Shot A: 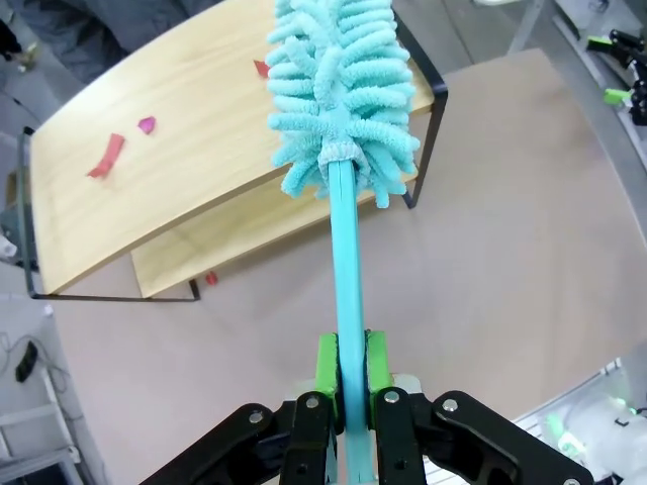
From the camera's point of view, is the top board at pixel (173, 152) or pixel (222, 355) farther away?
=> pixel (222, 355)
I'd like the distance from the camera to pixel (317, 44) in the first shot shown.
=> approx. 12.7 cm
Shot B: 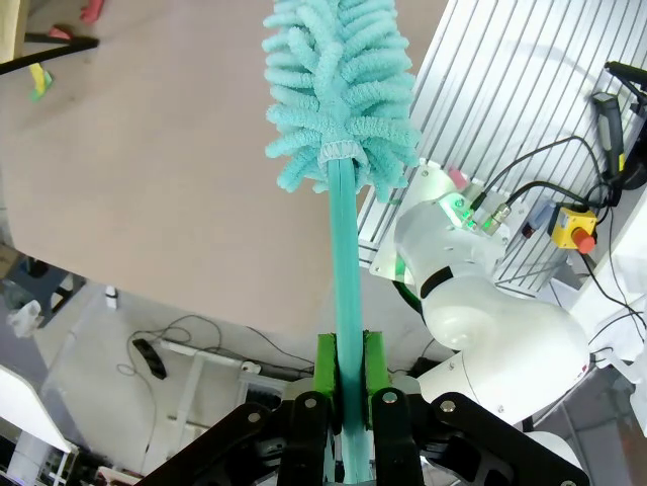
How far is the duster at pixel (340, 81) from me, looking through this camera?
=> approx. 13.2 cm
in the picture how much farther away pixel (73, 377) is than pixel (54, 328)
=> approx. 31.5 cm
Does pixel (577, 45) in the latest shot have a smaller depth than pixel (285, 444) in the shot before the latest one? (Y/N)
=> N
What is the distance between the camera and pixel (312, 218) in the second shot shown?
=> approx. 49.3 cm
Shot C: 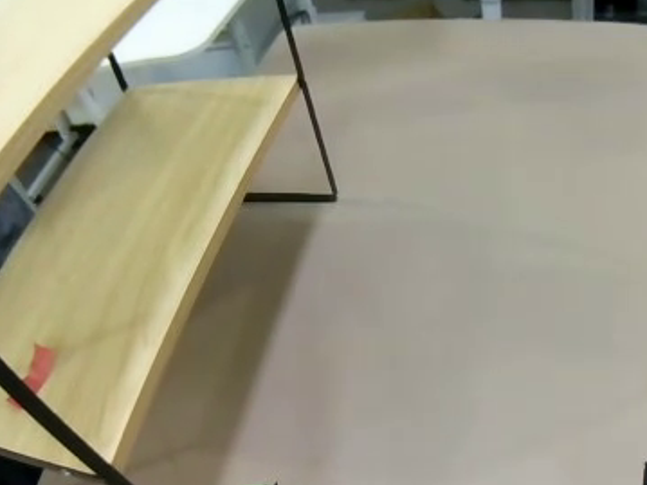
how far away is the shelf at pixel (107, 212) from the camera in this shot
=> approx. 53.2 cm
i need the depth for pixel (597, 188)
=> approx. 64.3 cm
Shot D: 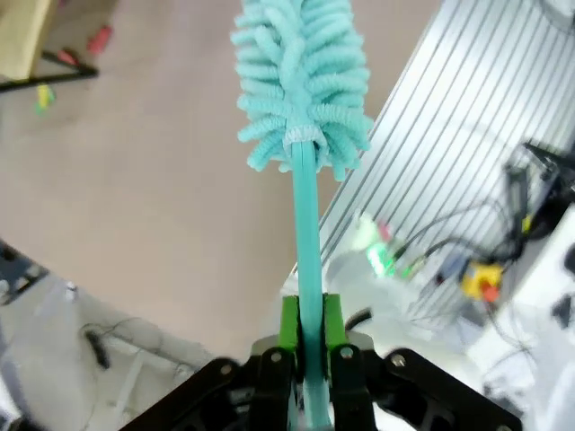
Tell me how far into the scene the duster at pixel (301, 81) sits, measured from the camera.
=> approx. 13.2 cm
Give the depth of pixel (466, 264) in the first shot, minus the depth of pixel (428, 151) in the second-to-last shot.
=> -18.5 cm
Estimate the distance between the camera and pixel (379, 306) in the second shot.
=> approx. 175.2 cm
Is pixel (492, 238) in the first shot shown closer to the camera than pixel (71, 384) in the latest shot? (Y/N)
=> Y
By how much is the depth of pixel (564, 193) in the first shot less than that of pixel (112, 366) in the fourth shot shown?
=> 138.1 cm
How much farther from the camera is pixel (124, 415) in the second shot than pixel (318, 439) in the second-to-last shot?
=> 204.2 cm
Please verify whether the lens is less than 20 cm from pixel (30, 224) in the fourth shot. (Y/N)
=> N
